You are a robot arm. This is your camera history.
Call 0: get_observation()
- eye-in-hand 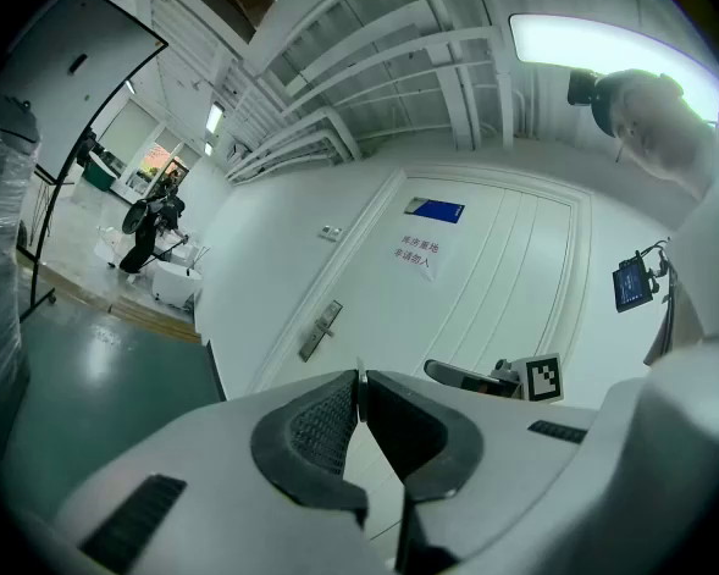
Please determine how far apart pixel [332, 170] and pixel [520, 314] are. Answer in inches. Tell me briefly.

Just about 71.3 inches.

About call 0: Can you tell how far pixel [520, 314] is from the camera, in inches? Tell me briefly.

That's 19.9 inches.

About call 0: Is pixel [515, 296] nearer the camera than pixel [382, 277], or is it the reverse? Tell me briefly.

Pixel [515, 296] is closer to the camera.

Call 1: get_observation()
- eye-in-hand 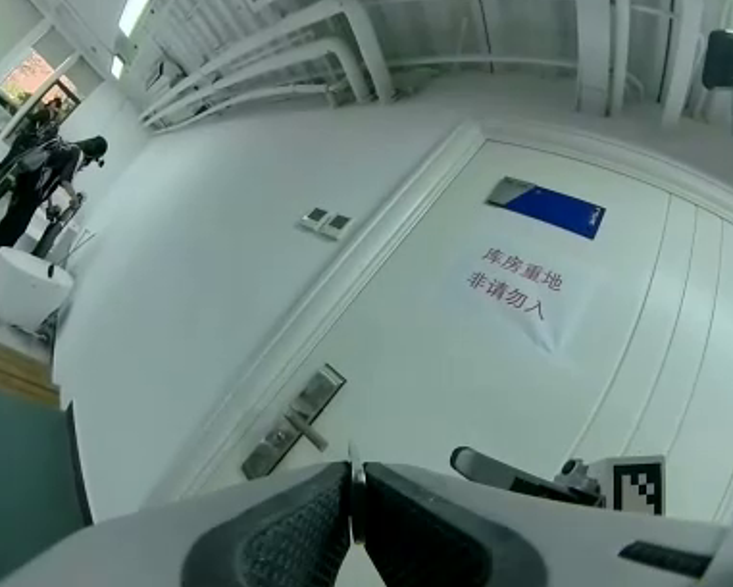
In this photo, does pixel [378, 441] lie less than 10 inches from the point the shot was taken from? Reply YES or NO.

NO

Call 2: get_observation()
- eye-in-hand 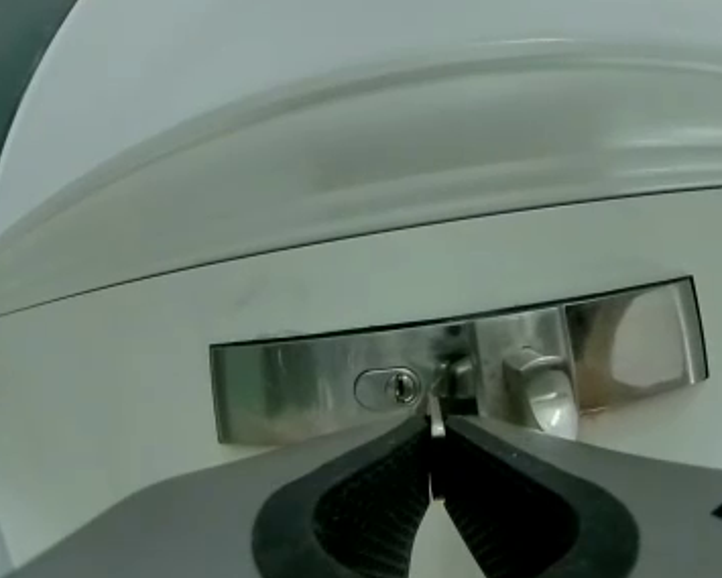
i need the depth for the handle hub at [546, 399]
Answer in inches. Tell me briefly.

The depth is 3.9 inches.

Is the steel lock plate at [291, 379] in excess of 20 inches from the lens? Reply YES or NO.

NO

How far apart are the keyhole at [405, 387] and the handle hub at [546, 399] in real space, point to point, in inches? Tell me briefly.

Approximately 3.2 inches.

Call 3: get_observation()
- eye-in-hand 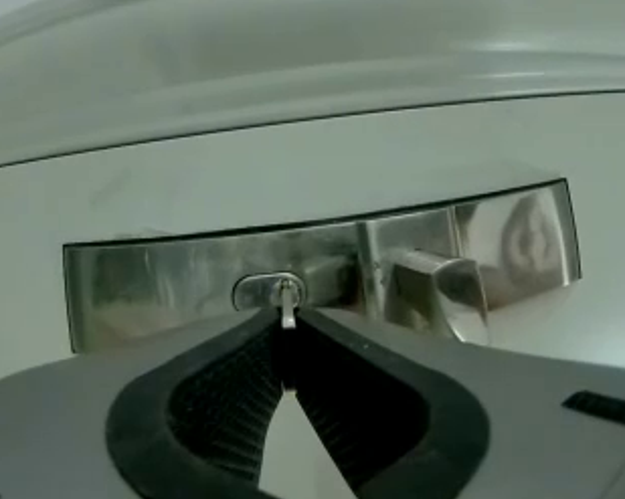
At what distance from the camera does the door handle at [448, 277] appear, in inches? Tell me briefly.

4.5 inches, roughly.

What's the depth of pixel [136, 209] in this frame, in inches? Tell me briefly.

6.2 inches, roughly.

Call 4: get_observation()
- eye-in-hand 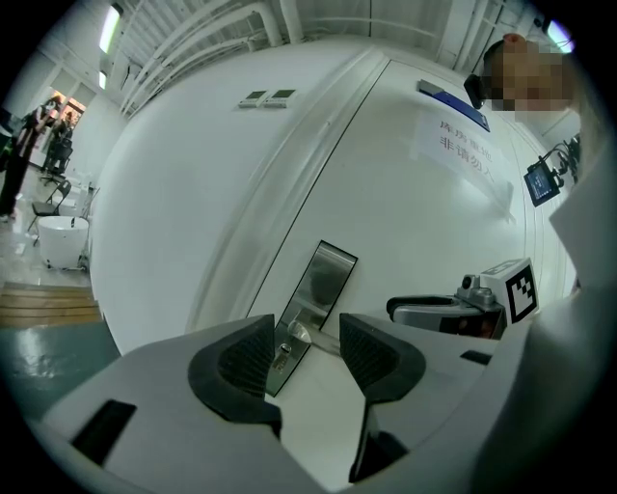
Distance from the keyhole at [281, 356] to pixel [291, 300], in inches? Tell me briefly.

Around 4.3 inches, point to point.

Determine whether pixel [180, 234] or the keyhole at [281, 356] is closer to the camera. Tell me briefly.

Should be the keyhole at [281, 356].

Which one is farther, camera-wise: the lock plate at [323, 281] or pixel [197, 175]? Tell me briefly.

Pixel [197, 175] is more distant.

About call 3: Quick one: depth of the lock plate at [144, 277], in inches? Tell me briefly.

6.2 inches.

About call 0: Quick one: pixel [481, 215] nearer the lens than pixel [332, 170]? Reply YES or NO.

YES

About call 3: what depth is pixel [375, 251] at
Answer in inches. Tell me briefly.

Around 6.4 inches.

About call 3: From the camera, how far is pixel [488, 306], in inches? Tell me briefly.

Close to 6.9 inches.

